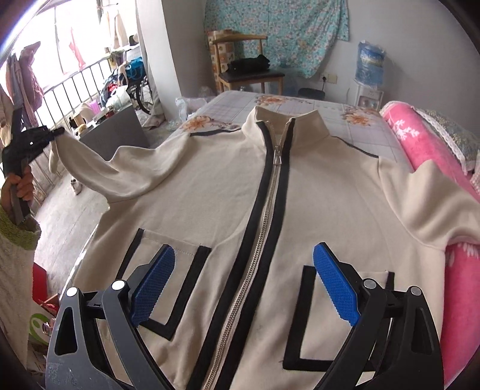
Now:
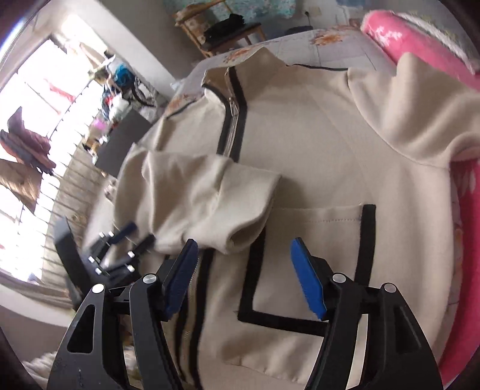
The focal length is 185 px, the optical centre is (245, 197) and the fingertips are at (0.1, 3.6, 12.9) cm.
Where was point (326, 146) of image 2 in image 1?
[361, 222]
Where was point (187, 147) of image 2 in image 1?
[215, 178]
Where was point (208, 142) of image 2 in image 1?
[244, 182]
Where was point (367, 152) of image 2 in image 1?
[390, 233]
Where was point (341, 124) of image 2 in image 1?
[373, 206]
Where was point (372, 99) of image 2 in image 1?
[396, 190]
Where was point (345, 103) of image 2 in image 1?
[375, 188]
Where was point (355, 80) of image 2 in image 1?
[384, 169]
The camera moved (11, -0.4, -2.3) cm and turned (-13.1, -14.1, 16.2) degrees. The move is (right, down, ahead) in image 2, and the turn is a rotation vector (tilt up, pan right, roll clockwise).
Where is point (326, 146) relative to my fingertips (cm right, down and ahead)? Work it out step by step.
Same point in image 1: (361, 222)
Lens distortion: too large to triangulate
Depth by eye: about 18.5 cm
Right of the camera: about 9.0 cm
Down from the camera: about -5.6 cm
Offset = (right, down, depth) - fingertips = (9.0, -5.6, 18.5) - (0.1, 3.6, 12.9) = (8.9, -9.2, 5.6) cm
Between the fingers? no
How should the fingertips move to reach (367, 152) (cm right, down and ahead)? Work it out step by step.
Same point in image 1: (390, 233)
Lens distortion: too large to triangulate
Depth by eye: about 15.5 cm
Right of the camera: about 12.5 cm
Down from the camera: about -4.5 cm
Offset = (right, down, depth) - fingertips = (12.5, -4.5, 15.5) - (0.1, 3.6, 12.9) = (12.4, -8.1, 2.6) cm
Between the fingers? no
